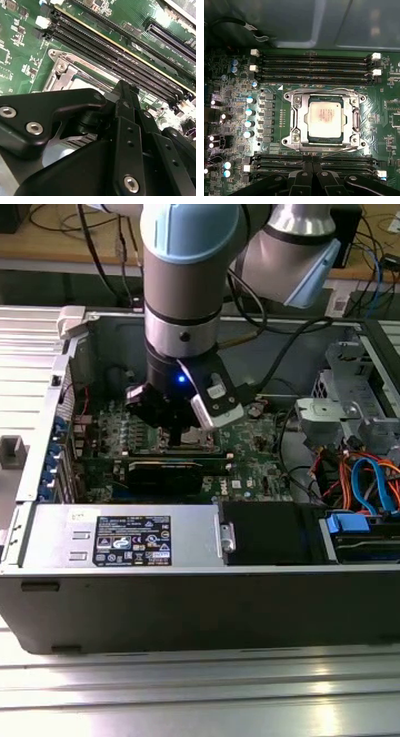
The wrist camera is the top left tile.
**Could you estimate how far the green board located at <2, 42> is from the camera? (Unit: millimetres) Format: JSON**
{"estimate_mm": 182}

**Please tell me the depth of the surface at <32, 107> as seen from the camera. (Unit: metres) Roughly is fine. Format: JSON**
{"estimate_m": 0.08}

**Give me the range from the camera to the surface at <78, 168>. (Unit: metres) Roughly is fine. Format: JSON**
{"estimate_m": 0.07}

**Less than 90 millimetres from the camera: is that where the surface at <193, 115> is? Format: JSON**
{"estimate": false}

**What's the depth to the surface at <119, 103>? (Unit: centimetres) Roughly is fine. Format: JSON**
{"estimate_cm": 12}

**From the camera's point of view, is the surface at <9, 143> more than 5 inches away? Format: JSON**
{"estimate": false}

